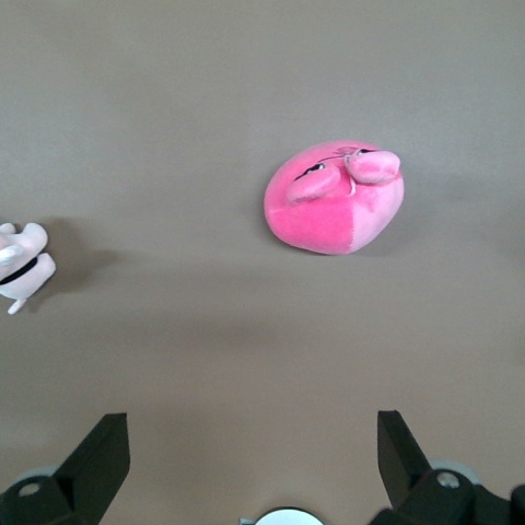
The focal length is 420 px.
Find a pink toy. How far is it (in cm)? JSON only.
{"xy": [334, 197], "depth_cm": 50.9}
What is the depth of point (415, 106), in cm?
62.4
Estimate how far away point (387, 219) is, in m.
0.567
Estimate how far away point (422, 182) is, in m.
0.639
